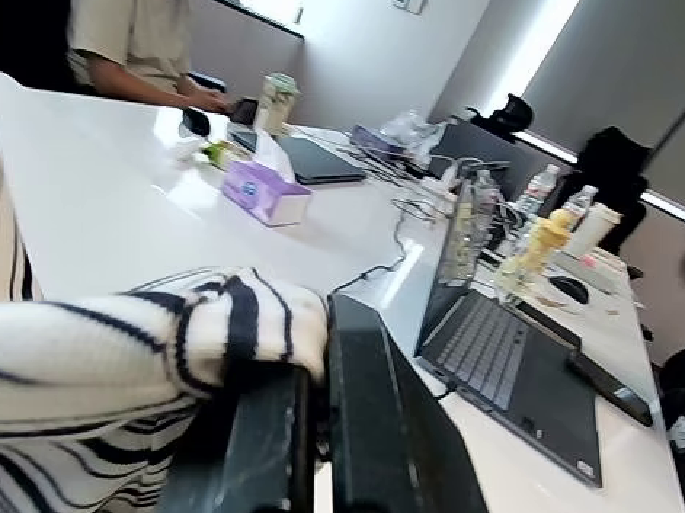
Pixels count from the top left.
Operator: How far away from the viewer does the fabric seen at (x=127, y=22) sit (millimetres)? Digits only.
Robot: 1271
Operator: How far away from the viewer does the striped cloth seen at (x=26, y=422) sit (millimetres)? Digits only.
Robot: 73
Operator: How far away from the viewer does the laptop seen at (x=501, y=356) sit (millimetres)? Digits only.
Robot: 687
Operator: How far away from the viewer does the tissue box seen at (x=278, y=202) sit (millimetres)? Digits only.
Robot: 730
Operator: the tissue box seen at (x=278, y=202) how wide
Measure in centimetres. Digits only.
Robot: 8.1
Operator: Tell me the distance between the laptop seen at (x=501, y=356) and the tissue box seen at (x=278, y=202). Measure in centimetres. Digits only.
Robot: 43.2
